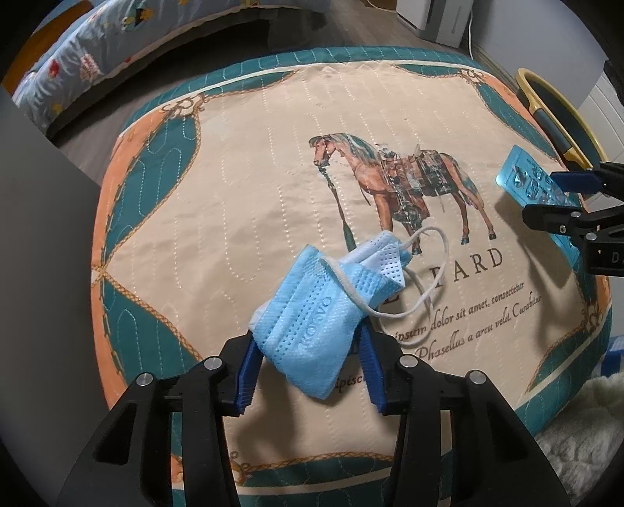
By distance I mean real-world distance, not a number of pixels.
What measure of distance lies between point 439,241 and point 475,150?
4.05 inches

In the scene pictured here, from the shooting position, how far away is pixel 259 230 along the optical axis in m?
0.141

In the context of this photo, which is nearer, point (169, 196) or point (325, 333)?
point (325, 333)

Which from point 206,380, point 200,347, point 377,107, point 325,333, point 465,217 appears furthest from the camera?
point 377,107

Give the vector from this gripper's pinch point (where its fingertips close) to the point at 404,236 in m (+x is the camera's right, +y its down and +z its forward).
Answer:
(0.056, -0.048, 0.007)

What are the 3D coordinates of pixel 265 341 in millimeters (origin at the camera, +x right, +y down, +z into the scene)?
(-19, 33, 90)

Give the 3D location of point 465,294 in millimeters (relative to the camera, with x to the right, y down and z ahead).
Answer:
(93, 22, 124)

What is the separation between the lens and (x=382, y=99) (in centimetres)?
17.2

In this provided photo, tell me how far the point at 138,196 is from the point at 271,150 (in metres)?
0.114

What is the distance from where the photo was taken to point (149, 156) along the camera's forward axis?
161mm

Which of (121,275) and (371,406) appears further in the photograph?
(121,275)

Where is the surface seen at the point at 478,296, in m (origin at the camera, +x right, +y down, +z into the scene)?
(0.104, 0.024, 0.123)

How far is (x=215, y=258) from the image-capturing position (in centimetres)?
13.6

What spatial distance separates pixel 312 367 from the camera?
8.8 cm

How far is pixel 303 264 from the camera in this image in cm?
10.1

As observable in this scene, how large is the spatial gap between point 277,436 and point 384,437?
5.9 cm

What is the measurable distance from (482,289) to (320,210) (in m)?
0.116

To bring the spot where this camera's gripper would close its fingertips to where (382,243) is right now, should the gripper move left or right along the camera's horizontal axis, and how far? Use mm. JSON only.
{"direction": "right", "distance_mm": 32}

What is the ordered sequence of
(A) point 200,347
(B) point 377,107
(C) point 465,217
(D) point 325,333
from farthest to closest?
(B) point 377,107, (C) point 465,217, (A) point 200,347, (D) point 325,333

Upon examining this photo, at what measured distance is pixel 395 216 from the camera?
0.142 metres

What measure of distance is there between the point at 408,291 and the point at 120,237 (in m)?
0.205

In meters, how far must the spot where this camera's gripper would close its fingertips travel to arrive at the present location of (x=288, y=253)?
0.040

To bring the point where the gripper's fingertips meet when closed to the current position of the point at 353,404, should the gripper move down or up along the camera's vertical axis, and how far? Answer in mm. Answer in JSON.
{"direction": "down", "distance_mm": 43}

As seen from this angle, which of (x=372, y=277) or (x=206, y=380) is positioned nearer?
(x=206, y=380)

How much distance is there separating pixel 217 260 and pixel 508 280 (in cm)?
19.2

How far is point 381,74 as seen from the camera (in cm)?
18.0

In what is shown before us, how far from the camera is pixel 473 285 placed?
0.411 ft
